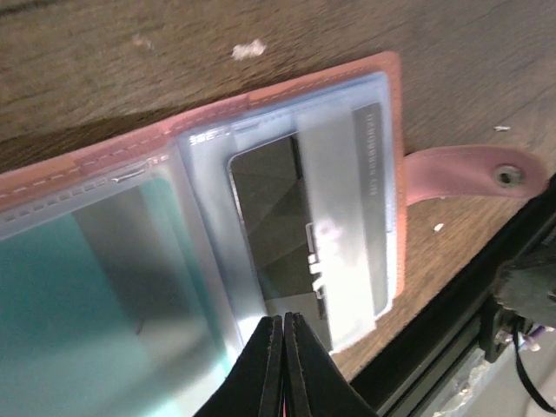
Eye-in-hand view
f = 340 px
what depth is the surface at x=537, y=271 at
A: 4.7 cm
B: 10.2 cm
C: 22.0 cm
B
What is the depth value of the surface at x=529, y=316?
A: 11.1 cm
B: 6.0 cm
A
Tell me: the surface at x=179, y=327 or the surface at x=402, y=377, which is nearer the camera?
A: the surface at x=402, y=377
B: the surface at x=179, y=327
B
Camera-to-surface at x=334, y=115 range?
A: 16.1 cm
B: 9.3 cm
B
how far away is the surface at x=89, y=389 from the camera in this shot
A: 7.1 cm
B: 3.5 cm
A
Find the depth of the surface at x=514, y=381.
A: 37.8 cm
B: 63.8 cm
A
